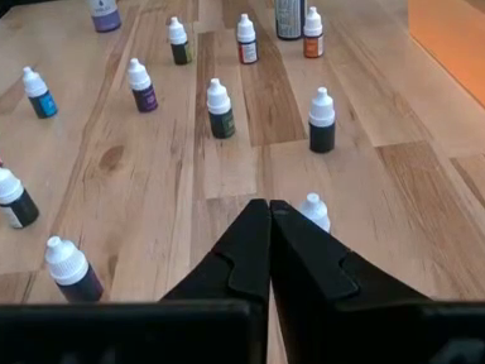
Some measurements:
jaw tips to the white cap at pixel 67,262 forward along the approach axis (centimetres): 7.3
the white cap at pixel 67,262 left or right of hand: left
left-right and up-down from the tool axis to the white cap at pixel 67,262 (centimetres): 8.9 left, 6.9 down
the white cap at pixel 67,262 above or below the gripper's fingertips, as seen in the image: below
